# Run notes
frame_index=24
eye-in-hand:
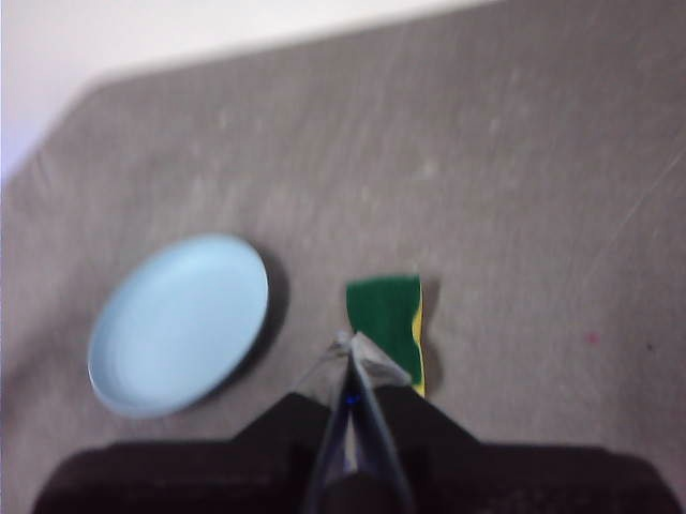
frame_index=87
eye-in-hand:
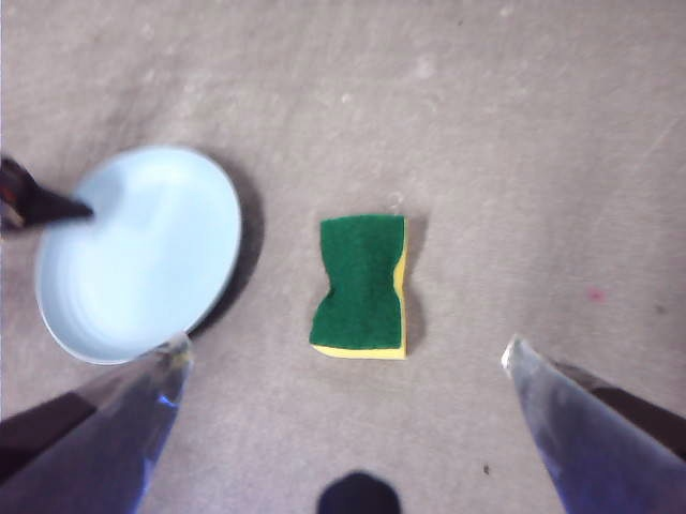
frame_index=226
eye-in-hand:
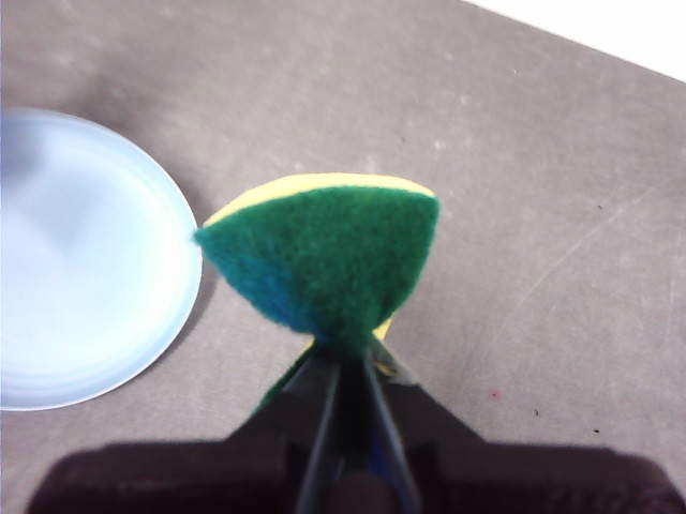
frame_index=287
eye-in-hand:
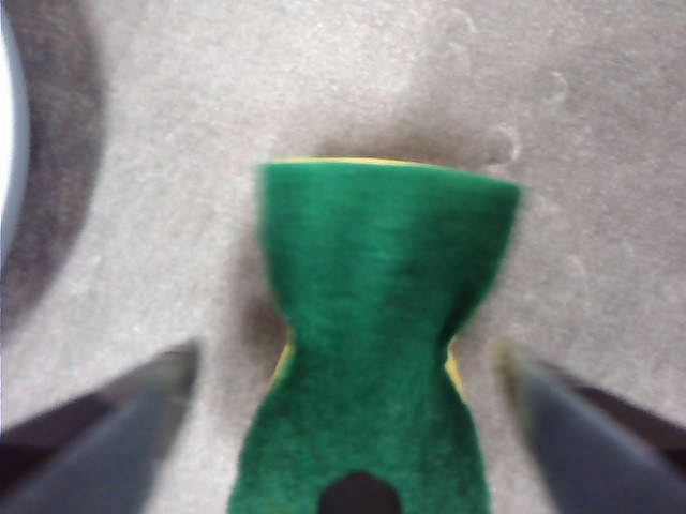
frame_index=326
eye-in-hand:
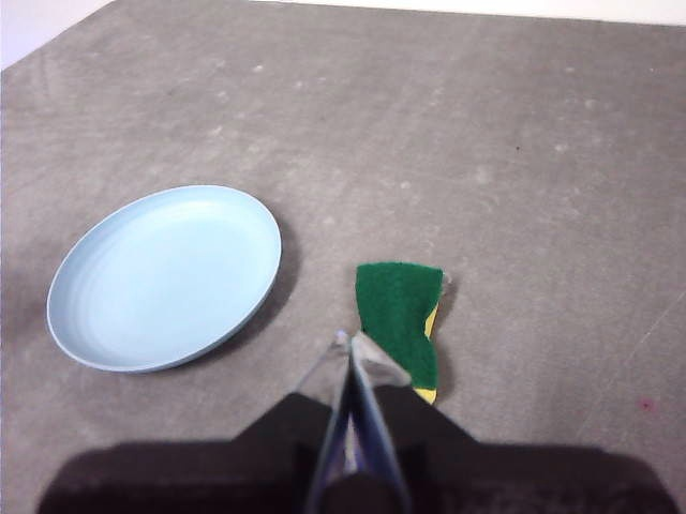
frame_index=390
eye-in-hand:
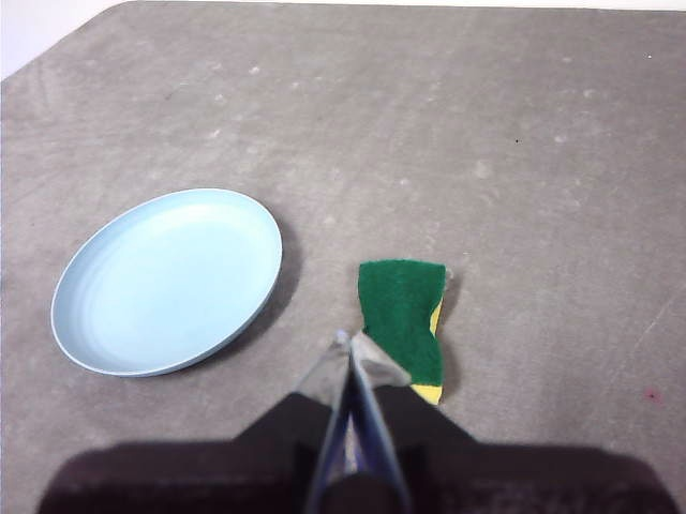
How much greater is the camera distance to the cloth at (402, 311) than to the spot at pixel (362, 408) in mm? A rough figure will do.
242 mm
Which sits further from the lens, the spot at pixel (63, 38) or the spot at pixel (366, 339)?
the spot at pixel (63, 38)
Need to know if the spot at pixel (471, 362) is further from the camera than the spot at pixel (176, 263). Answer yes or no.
no
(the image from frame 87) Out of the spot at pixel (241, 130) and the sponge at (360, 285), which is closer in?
the sponge at (360, 285)
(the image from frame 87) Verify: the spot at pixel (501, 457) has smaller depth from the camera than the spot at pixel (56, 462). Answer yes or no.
no
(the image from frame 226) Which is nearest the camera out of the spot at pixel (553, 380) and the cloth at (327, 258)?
the cloth at (327, 258)
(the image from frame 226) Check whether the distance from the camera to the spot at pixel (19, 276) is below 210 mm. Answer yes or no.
no
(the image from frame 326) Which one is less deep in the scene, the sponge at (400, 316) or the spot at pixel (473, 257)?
the sponge at (400, 316)
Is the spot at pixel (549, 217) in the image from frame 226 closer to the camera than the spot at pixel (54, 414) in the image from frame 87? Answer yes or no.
no
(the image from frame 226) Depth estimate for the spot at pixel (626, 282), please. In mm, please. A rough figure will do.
486 mm
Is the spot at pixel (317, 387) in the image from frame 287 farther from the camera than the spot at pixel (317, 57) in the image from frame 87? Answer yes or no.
no
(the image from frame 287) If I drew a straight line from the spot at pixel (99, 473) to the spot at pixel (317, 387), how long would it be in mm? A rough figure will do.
51 mm
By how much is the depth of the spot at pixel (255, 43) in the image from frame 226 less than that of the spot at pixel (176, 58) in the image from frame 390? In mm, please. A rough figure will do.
191 mm
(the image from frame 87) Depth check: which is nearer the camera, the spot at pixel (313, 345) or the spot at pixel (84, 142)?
the spot at pixel (313, 345)
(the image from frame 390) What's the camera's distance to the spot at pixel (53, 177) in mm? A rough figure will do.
584 mm
